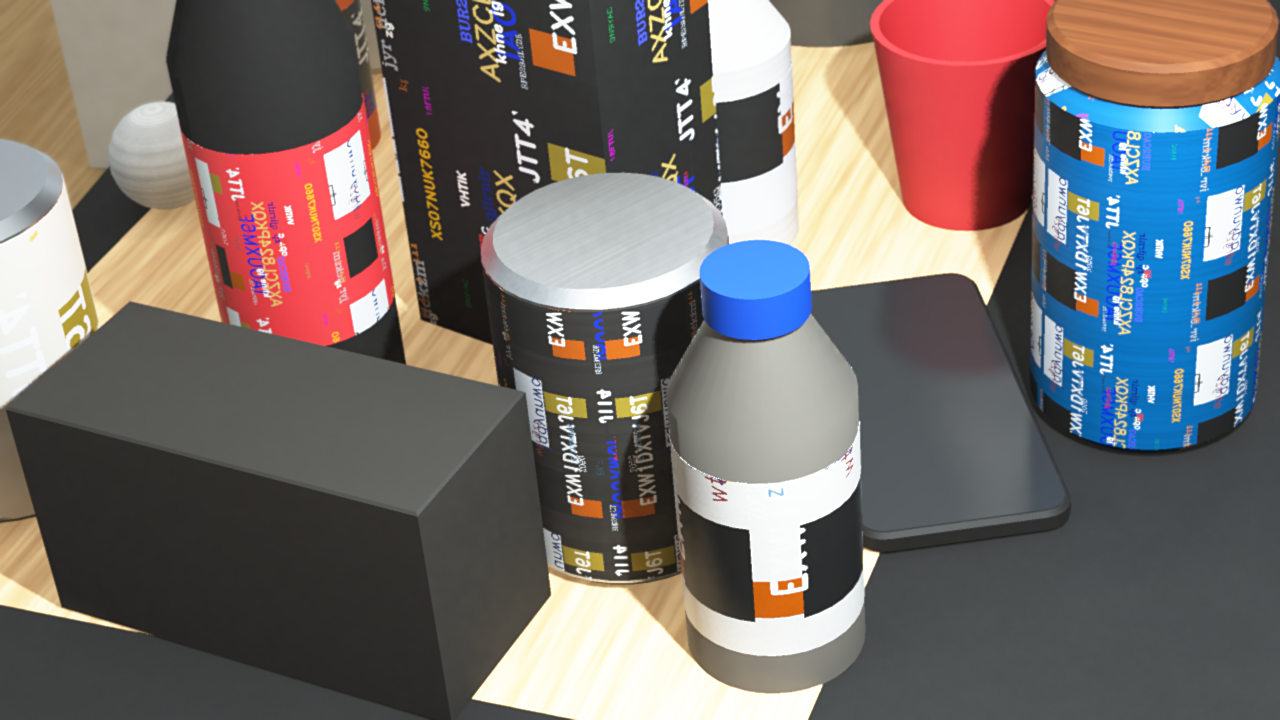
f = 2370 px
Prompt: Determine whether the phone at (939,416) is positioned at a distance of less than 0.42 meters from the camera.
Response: no

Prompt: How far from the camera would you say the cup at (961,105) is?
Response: That's 0.856 meters.

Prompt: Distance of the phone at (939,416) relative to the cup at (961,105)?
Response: Around 0.131 meters.

